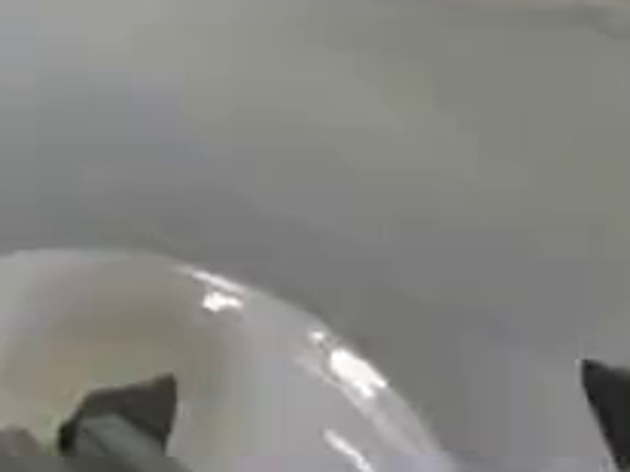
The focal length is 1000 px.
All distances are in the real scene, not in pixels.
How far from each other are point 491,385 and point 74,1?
222 millimetres

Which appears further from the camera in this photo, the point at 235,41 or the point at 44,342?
the point at 235,41

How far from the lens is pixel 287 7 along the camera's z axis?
15.56 inches

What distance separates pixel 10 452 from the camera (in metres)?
0.147

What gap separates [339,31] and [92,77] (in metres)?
0.100

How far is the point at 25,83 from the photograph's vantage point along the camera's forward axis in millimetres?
372

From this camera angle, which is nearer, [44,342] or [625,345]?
[44,342]

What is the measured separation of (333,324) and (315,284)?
17mm

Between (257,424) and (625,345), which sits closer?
(257,424)

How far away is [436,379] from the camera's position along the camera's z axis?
397 millimetres

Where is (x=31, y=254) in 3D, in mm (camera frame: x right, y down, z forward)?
(-98, 6, 347)

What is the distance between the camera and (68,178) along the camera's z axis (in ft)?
1.223

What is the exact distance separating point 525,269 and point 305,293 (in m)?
0.092

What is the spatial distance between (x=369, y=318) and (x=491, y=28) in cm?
13.2

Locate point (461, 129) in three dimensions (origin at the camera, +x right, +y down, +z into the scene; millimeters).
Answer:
(60, -44, 407)

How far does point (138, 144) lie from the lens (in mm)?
379

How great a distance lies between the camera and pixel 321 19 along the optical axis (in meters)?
0.398

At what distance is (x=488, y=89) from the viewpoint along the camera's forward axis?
411 mm

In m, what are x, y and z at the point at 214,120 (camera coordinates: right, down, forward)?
(-0.039, -0.045, 0.386)

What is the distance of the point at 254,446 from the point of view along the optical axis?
37.2cm

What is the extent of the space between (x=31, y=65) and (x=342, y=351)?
0.158m
